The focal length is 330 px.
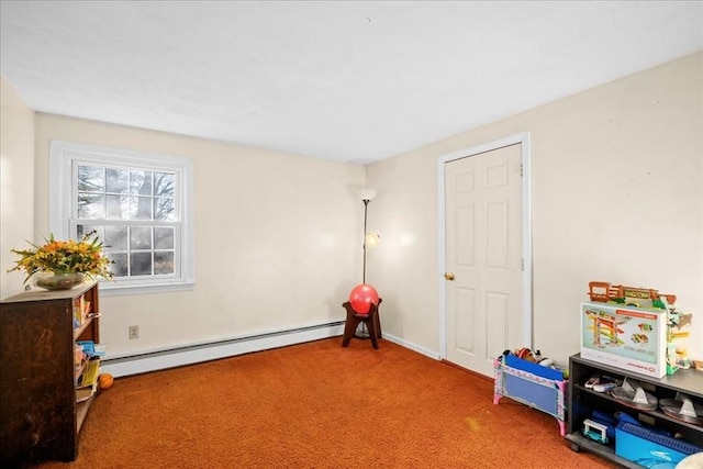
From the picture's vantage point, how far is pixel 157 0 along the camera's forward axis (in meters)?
1.45

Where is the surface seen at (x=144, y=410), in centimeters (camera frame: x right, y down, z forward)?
(-155, 132, 244)

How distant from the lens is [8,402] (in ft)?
5.98

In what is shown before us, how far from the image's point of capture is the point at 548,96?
244 centimetres

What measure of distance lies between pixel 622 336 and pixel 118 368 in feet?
12.9

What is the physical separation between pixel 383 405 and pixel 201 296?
2.17 metres

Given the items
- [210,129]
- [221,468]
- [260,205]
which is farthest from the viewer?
[260,205]

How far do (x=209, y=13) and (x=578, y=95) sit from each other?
2470 millimetres

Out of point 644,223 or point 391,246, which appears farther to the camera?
point 391,246

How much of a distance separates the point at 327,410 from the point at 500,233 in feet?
6.75

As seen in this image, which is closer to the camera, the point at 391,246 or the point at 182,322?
the point at 182,322

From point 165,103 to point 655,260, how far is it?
11.8 ft

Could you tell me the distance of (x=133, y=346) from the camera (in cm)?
309

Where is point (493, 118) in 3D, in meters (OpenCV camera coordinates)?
(1.25, -1.02, 2.86)

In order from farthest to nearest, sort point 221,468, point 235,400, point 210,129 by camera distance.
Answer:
point 210,129 → point 235,400 → point 221,468

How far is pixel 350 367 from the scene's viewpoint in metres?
3.25

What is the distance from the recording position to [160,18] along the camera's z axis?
157cm

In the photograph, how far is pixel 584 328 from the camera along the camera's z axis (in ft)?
6.75

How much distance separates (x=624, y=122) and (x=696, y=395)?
1636 millimetres

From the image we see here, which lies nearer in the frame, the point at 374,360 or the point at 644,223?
the point at 644,223

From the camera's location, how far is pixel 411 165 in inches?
151

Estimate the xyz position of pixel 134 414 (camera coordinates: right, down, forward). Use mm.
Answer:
(-1583, 1314, 2379)

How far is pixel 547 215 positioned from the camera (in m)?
2.56
